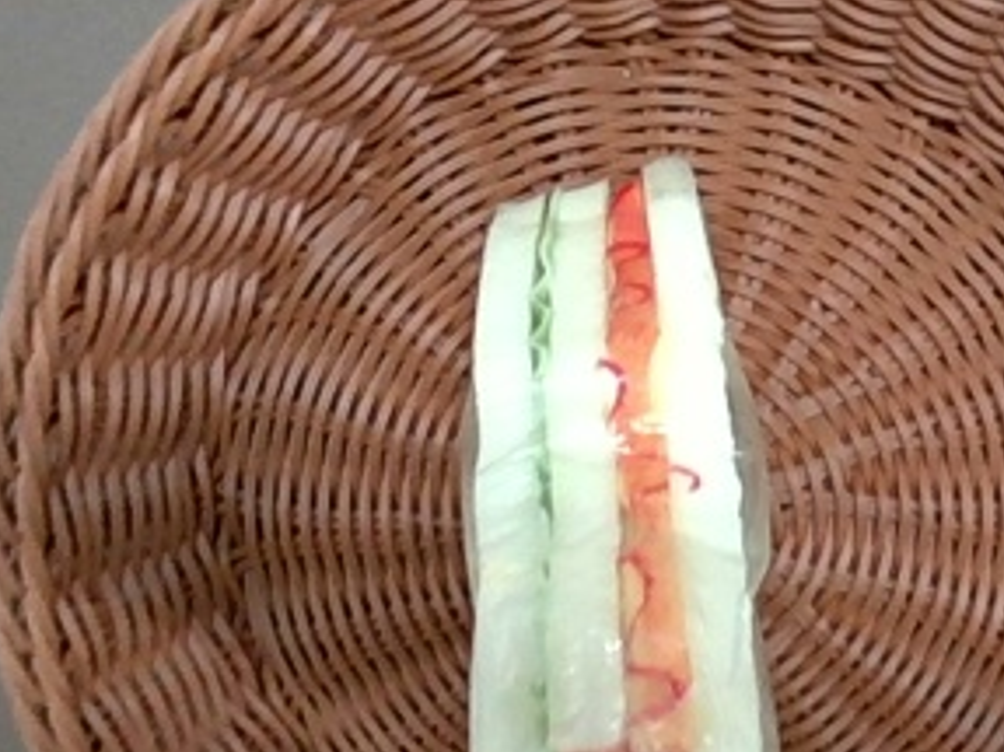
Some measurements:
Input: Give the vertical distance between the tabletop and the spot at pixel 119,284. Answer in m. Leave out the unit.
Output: 0.045
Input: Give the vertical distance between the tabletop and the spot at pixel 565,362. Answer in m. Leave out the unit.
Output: 0.081
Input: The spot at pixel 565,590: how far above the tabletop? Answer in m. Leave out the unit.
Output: 0.111
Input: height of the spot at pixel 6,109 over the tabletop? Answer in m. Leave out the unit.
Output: 0.000
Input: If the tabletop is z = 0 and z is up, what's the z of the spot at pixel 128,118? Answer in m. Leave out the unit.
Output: 0.054
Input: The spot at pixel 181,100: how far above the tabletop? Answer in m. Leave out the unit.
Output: 0.056
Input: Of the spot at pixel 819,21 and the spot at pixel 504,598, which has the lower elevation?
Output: spot at pixel 819,21
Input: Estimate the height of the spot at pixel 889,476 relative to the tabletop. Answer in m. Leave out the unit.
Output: 0.018
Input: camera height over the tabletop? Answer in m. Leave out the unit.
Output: 0.338
